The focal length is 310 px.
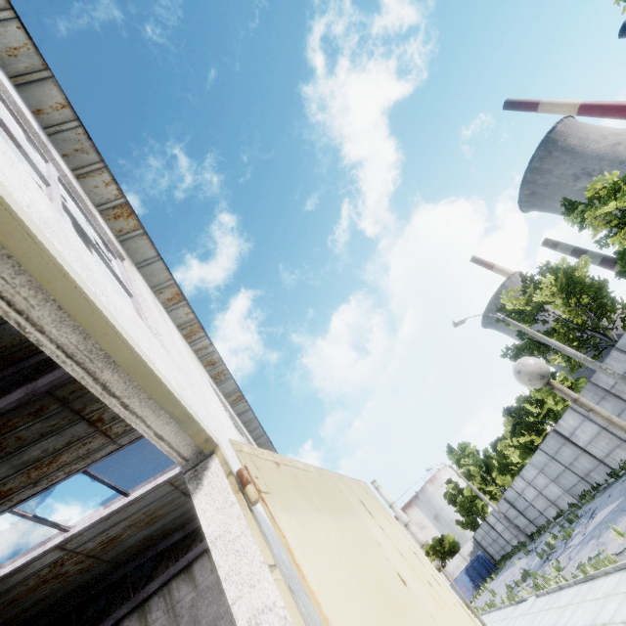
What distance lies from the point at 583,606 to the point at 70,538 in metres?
14.8

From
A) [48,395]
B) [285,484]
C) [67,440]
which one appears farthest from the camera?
[67,440]

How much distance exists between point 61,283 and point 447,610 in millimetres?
3483

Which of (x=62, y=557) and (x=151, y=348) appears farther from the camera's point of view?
(x=62, y=557)

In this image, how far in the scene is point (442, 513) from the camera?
71375mm

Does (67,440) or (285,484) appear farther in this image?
(67,440)

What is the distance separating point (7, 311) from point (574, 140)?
107969 mm

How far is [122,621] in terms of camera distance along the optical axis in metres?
8.58

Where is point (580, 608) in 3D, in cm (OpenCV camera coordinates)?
(827, 914, 967)

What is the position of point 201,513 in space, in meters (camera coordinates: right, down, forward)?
(-0.59, 1.06, 1.65)

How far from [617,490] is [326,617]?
76.7 ft

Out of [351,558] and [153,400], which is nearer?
[153,400]

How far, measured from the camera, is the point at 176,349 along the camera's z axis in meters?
3.32

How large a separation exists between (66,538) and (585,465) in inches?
1100

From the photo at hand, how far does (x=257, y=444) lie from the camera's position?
936 centimetres

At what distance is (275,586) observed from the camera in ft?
4.54

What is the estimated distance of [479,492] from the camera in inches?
1287

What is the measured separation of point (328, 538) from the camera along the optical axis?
189 cm

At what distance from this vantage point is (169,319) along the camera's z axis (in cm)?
518

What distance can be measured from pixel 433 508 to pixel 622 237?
7728 centimetres

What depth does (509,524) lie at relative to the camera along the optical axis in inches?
1200

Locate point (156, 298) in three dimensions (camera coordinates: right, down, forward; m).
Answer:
(-2.48, -0.22, 4.95)

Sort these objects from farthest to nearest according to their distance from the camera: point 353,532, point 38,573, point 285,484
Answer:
point 38,573 → point 353,532 → point 285,484
